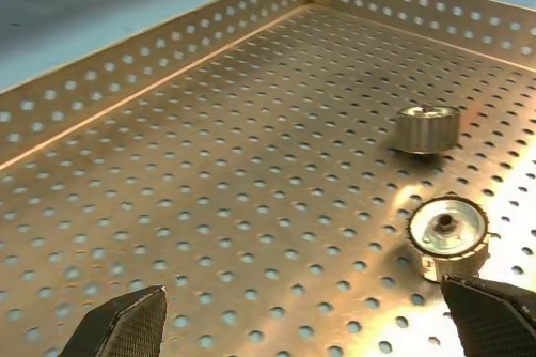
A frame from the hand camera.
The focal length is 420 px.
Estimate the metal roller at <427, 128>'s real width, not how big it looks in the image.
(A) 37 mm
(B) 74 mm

A

